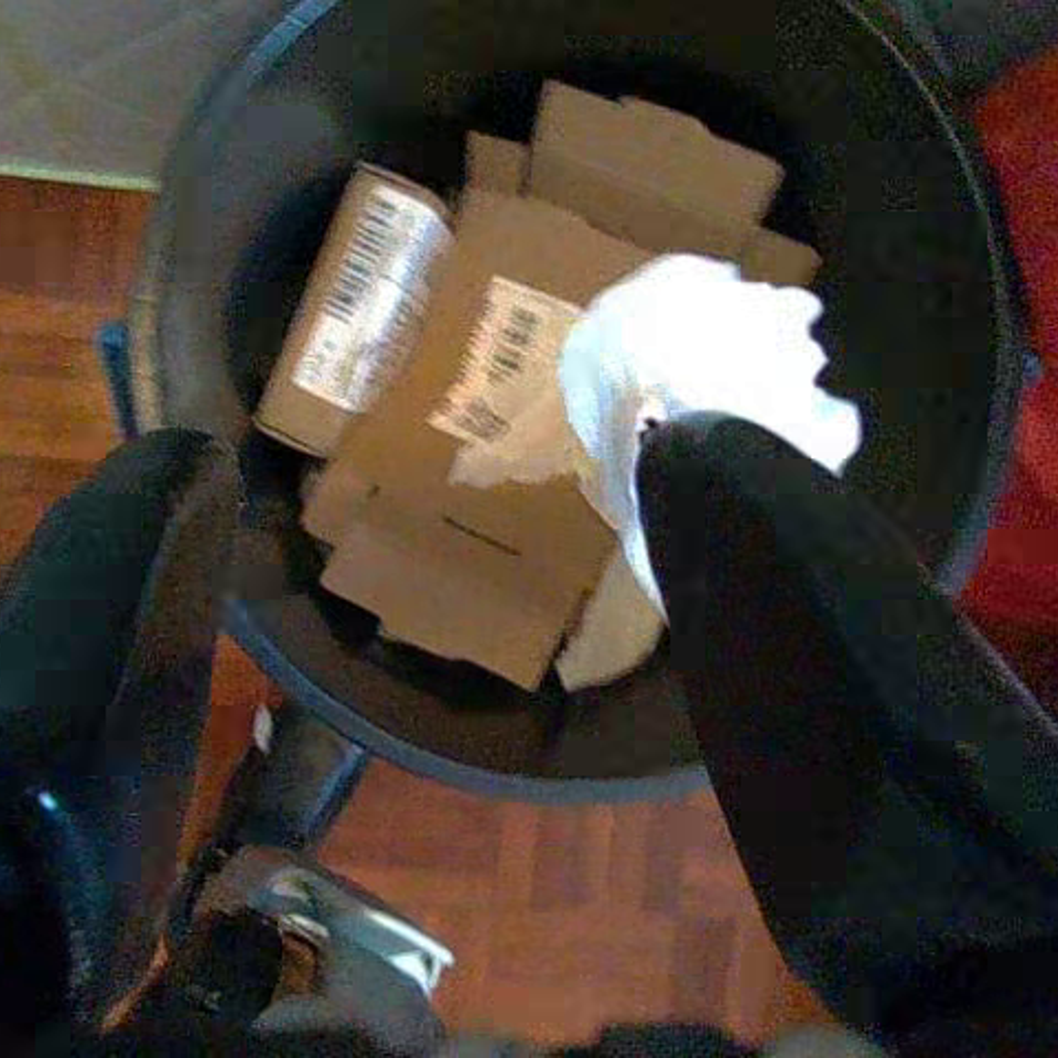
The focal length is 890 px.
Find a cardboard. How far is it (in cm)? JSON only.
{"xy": [351, 331], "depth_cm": 37.8}
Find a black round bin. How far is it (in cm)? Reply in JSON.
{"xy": [812, 82], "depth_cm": 31.5}
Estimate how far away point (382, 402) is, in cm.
38.0
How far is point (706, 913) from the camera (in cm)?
61.8
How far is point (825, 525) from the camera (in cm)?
7.1
